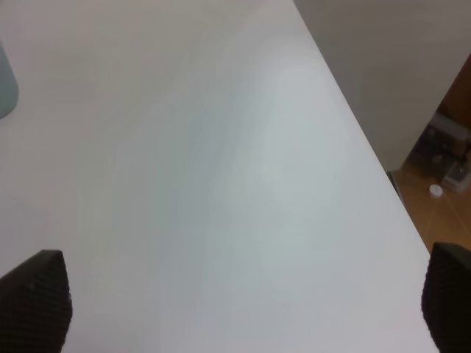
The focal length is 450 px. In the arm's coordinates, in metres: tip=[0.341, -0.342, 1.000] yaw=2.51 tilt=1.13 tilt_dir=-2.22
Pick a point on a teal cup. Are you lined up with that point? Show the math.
Teal cup: at (6, 84)
Where the gripper would land if it went straight down: below the image
Gap right in the image ≈ -0.210 m
Gap up in the image ≈ 0.310 m
Image right, in the arm's axes = (cos(yaw), sin(yaw)) = (cos(2.51), sin(2.51)) = (-0.807, 0.590)
Image up, in the arm's axes = (-sin(yaw), cos(yaw)) = (-0.590, -0.807)
Move = gap right × image right + gap up × image up = -0.210 × (-0.807, 0.590) + 0.310 × (-0.590, -0.807) = (-0.013, -0.374) m
Goal = tip + move = (0.341, -0.342) + (-0.013, -0.374) = (0.328, -0.716) m
Distance to move = √((-0.013)² + (-0.374)²) = 0.374 m
Lined up (within 0.02 m)? 0.374 ≥ 0.02, so no
